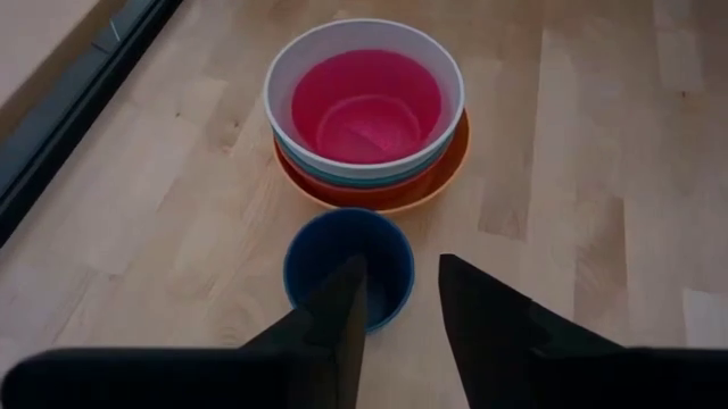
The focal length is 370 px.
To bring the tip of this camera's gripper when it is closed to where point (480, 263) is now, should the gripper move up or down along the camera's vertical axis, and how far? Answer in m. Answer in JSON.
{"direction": "down", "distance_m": 0.029}

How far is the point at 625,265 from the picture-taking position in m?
0.31

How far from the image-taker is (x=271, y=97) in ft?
0.88

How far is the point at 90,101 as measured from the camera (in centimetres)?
39.6

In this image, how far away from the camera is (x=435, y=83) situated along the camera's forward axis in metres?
0.30

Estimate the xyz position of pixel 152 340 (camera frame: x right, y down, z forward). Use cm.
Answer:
(-17.4, 10.8, 29.7)

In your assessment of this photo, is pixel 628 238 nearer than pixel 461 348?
No

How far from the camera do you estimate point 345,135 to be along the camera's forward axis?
329 mm

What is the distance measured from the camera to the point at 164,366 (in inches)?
1.37

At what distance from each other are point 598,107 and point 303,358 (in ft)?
1.47

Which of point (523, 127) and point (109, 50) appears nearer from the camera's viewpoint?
point (523, 127)

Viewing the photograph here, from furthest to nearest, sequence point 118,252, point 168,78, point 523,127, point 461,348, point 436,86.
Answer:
point 168,78
point 523,127
point 118,252
point 436,86
point 461,348

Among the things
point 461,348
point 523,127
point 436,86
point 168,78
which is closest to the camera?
point 461,348

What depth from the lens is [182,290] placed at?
12.40 inches

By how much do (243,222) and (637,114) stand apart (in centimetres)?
41.7

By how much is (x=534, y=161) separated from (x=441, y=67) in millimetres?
144

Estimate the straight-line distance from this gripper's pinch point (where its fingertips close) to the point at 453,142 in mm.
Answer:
213

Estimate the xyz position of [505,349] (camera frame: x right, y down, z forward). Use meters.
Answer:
(0.025, 0.025, 0.065)

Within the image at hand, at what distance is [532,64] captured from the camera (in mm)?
421

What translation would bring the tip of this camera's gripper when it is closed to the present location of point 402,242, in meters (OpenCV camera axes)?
(0.011, 0.002, 0.114)

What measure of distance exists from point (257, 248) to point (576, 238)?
0.931ft

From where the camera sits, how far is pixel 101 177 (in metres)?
0.37

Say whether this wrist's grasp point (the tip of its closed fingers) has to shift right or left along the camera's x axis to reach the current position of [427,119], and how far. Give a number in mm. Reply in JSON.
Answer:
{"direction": "right", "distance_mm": 41}

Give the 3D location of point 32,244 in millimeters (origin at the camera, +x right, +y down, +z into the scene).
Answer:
(-311, 34, 338)

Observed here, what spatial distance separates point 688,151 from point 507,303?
0.42 m

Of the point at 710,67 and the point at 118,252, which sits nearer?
the point at 118,252
